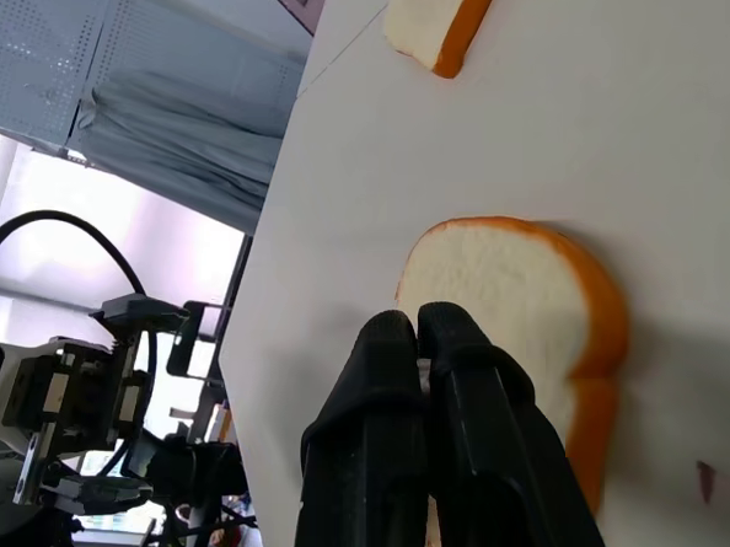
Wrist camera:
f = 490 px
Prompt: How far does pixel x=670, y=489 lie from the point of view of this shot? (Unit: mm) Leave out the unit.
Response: 93

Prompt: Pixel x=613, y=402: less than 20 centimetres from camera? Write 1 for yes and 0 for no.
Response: 1

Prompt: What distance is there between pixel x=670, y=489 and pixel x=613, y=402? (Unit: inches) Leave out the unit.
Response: 0.8

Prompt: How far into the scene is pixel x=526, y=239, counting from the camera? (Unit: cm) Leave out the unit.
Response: 13.2

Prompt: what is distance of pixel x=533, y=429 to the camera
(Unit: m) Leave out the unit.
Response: 0.066

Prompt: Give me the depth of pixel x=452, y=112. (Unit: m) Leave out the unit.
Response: 0.219

